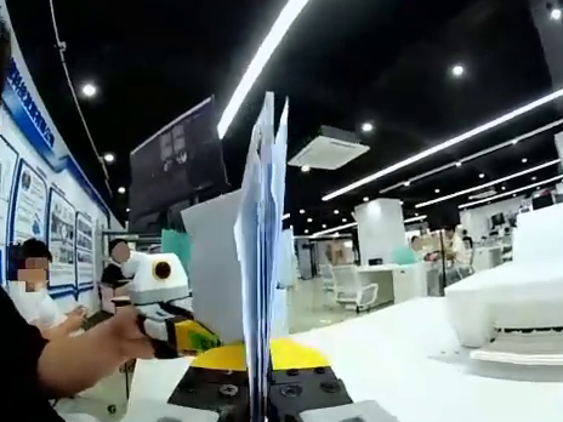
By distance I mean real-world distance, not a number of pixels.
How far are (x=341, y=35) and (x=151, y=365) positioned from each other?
8.924 ft

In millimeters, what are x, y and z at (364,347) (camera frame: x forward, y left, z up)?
(562, -219, -342)

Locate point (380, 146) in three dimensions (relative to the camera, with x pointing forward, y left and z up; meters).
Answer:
(4.125, -1.725, 1.135)

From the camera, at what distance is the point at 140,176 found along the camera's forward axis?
1.08m

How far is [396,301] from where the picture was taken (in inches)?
134.06

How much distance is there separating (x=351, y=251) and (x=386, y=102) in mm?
3440

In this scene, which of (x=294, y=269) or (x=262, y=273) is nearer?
(x=262, y=273)

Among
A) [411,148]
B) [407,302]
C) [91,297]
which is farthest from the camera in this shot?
[411,148]

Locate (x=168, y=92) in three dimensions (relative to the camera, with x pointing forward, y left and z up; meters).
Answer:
(2.496, 1.258, 1.378)

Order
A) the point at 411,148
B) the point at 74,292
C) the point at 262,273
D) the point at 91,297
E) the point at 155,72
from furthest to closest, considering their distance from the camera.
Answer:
1. the point at 411,148
2. the point at 91,297
3. the point at 74,292
4. the point at 155,72
5. the point at 262,273

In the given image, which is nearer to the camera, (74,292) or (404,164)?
(74,292)

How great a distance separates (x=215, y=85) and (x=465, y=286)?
284.0 cm

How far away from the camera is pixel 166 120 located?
297.3 centimetres

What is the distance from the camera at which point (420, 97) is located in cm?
285.5

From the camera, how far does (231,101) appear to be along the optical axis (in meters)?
2.34

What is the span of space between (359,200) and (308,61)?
402.9 centimetres

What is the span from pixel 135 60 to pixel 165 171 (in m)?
1.88

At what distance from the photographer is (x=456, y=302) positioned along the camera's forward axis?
0.40m

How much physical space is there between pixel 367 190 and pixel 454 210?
99.47 inches

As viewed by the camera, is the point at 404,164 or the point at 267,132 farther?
the point at 404,164

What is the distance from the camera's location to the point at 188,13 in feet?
5.15

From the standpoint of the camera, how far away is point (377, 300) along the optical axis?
12.246 feet

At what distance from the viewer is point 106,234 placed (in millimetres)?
4172
